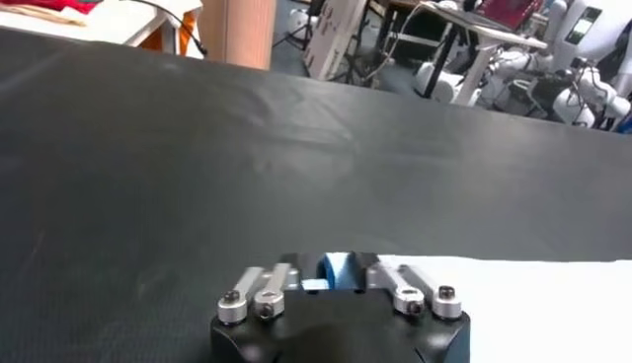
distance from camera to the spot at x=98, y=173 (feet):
0.8
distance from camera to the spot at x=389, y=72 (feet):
11.1
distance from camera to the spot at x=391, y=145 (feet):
1.3
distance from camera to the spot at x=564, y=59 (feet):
5.4
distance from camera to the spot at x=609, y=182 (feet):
1.4
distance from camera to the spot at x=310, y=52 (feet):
9.6
